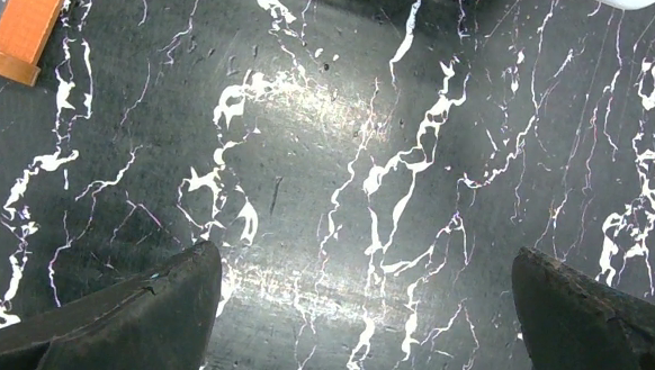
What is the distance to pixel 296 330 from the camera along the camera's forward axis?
33.2 centimetres

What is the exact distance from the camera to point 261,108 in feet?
1.035

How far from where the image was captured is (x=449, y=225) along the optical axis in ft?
1.157

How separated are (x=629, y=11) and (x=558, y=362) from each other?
378 millimetres

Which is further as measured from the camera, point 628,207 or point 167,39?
point 628,207

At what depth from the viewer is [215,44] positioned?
1.005ft

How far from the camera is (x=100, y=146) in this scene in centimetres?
29.6

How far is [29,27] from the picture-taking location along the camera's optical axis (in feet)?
0.856

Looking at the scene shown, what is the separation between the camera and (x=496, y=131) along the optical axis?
0.356 meters

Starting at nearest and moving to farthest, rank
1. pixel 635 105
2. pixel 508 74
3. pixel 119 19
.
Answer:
pixel 119 19, pixel 508 74, pixel 635 105

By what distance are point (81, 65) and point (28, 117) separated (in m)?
0.041

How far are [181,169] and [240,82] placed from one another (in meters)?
0.065

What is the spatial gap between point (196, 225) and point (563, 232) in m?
0.280

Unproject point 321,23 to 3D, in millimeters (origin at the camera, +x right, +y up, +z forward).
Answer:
(-3, 105, 320)

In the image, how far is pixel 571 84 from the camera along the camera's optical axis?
36.8 centimetres

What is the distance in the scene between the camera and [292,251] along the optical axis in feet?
1.074

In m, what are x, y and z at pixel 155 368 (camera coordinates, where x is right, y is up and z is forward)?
(-0.037, -0.040, 0.107)

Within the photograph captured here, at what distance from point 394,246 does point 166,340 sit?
24.7cm

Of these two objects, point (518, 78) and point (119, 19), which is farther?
point (518, 78)

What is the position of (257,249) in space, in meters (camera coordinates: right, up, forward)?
(-0.045, -0.042, 0.322)

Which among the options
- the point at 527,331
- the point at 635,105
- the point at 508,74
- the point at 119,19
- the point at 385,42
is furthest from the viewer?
the point at 635,105

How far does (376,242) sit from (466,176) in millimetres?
84

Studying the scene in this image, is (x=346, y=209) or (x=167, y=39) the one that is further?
(x=346, y=209)
